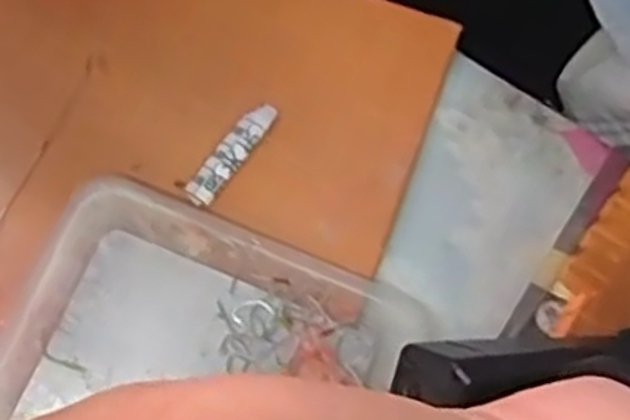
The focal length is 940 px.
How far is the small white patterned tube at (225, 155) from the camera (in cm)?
27.3
